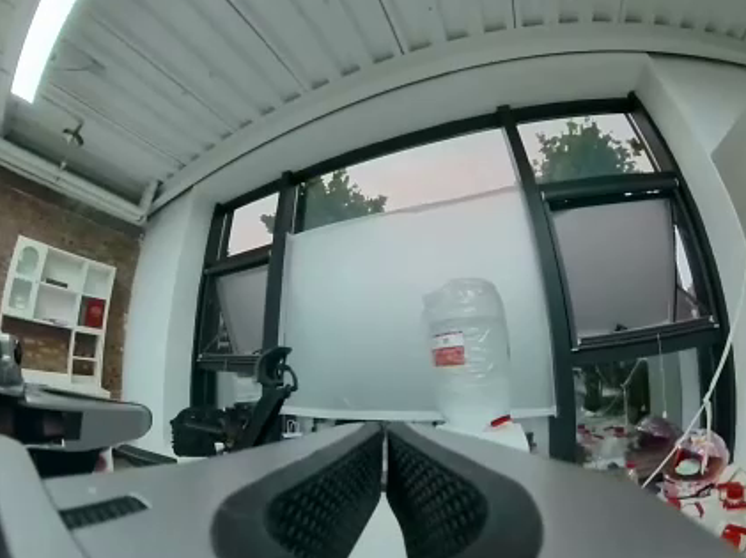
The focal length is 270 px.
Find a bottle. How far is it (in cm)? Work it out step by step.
Position in the image: (466, 346)
Edges: (432, 359), (507, 349)
Apparent span = sqrt((507 - 432)^2 + (359 - 349)^2) = 76 px
Real span ≈ 22.8 cm
Distance from the camera = focal length * real span / apparent span = 270 * 22.8 / 76 = 81.0 cm
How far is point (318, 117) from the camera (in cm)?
159.0
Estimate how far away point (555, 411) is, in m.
1.043
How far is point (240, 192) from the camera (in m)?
2.196
